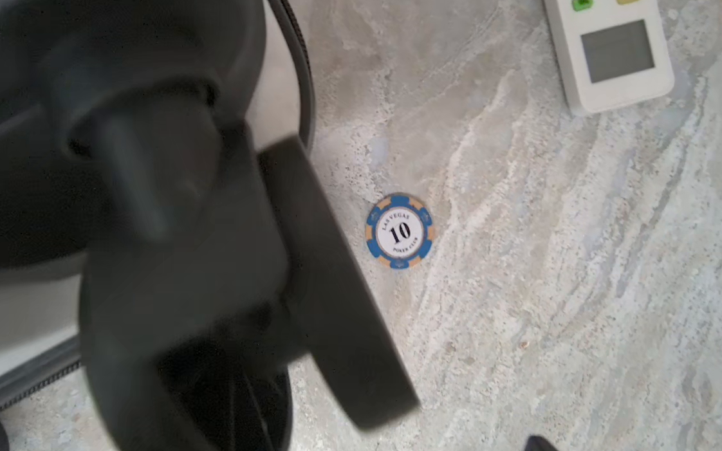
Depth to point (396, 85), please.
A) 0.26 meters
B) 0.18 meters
A
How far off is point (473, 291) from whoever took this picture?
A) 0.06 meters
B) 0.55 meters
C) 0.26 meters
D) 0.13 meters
C
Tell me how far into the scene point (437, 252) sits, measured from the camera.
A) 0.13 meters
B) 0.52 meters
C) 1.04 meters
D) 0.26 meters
D
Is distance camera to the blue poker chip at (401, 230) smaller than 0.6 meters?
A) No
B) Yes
B
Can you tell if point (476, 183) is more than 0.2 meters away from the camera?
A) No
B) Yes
B
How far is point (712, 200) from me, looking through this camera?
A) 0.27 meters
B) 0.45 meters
A
